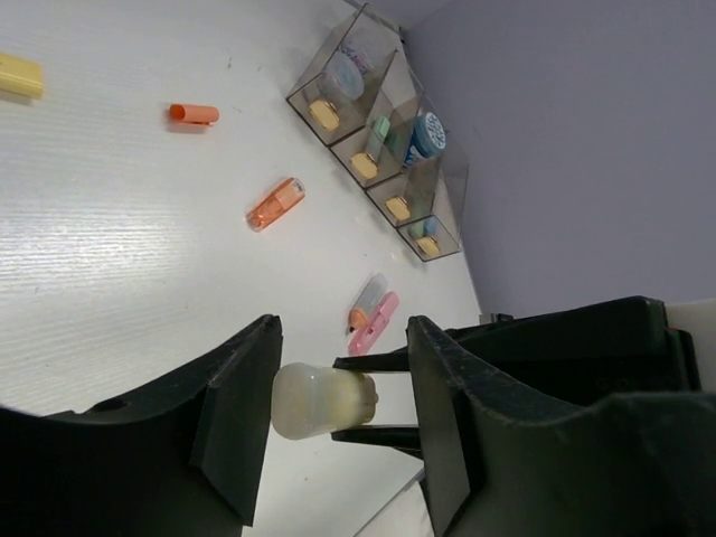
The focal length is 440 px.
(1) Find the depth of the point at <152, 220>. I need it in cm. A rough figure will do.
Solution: 35 cm.
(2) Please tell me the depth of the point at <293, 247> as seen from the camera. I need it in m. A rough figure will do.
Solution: 0.47 m.
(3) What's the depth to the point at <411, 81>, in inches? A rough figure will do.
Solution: 32 in.
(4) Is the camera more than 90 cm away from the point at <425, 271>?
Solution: No.
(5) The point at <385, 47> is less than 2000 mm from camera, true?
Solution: Yes.
